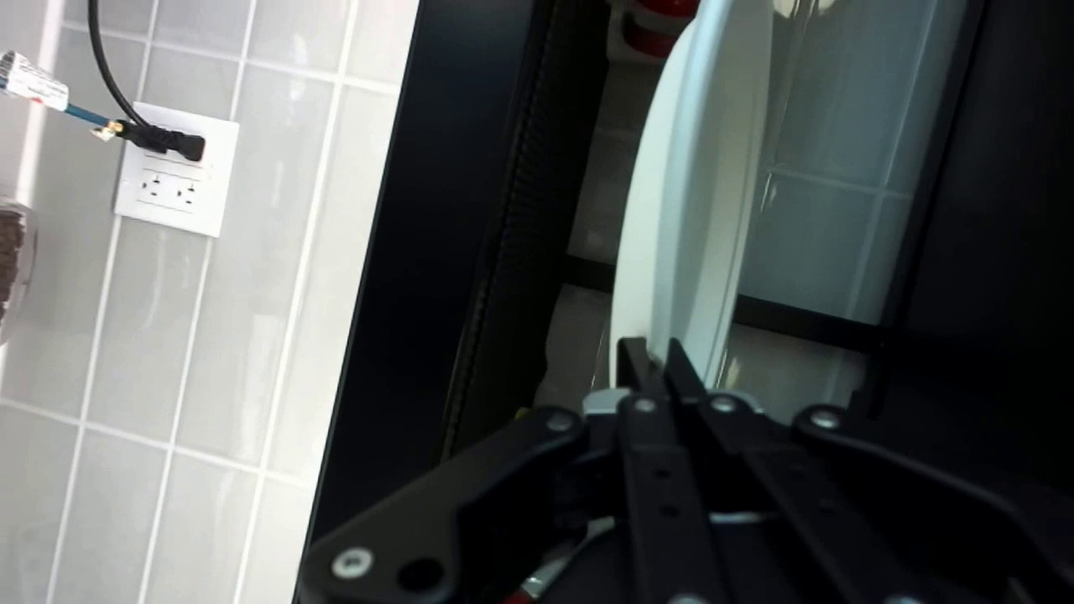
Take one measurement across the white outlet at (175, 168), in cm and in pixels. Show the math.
Physical span ≈ 11.4 cm
Edges: (124, 158), (229, 180)
Span in the image = √((229 − 124)² + (180 − 158)²) = 107 px
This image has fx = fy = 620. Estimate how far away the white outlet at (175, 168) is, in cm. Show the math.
Distance from the camera = focal length × physical span / span in the image = 620 × 11.4 / 107 = 66.1 cm
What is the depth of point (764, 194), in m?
0.558
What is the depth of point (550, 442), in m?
0.113
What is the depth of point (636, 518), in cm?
8.6
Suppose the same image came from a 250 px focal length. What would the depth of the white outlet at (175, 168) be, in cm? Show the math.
Distance from the camera = focal length × physical span / span in the image = 250 × 11.4 / 107 = 26.6 cm
